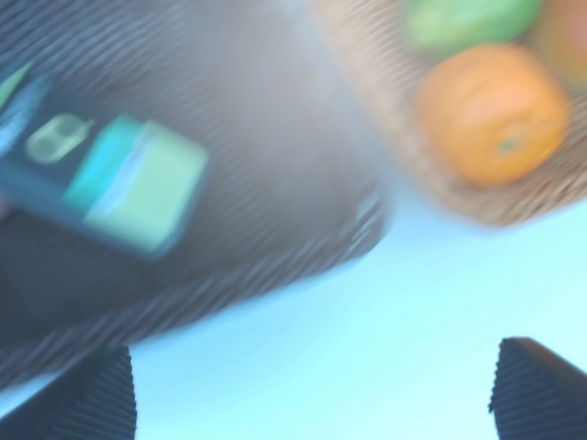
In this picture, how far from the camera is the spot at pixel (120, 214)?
Approx. 0.292 m.

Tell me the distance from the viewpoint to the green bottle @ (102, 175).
Approx. 0.289 m.

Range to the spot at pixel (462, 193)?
Approx. 0.295 m.

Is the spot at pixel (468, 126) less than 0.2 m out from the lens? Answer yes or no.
No.

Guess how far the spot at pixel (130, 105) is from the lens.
Approx. 0.352 m.

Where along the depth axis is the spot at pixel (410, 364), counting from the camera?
Approx. 0.329 m.

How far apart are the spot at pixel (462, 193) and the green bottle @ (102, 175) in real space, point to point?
Approx. 0.188 m.

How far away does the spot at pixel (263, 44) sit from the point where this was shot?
Approx. 0.293 m.

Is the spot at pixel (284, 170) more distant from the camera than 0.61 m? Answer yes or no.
No.

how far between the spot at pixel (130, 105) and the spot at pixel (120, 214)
Approx. 0.092 m.

